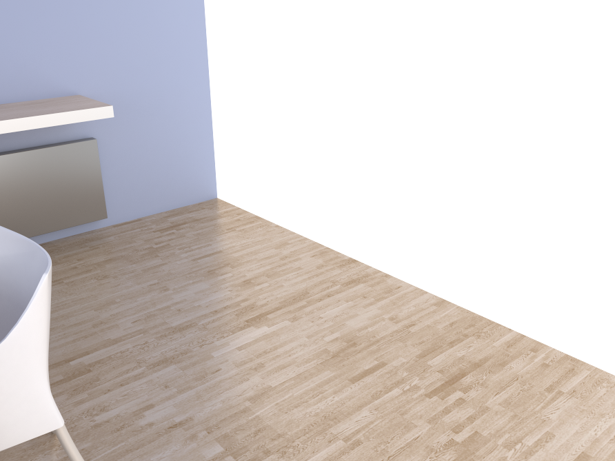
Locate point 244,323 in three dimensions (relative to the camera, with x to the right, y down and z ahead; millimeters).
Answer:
(-286, 421, 2772)

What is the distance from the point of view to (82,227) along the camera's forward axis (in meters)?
3.79

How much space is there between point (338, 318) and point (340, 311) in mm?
64

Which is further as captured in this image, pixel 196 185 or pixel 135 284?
pixel 196 185

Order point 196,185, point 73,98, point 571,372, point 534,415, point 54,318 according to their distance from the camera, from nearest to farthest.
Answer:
point 534,415, point 571,372, point 54,318, point 73,98, point 196,185

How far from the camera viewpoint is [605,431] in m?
2.10

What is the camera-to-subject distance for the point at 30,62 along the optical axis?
3.32 metres

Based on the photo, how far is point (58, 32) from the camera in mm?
3370

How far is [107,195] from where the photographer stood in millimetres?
3832

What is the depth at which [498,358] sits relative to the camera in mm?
2498

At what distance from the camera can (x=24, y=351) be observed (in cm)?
148

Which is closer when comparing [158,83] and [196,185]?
[158,83]

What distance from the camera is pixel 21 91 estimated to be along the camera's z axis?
10.9ft

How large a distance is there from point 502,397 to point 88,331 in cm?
176

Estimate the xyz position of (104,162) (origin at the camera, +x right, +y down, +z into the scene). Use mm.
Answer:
(-1251, -420, 3757)

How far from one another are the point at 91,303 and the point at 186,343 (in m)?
0.64

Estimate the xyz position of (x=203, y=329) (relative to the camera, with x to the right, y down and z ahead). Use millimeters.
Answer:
(-462, 442, 2727)

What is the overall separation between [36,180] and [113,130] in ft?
1.84

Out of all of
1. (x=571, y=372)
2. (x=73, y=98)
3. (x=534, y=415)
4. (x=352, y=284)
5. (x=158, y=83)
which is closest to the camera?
(x=534, y=415)

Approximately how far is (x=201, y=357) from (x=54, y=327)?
74cm

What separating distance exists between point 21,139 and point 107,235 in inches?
29.2

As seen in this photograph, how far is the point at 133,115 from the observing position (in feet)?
12.5

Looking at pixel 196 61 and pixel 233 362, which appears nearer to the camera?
pixel 233 362
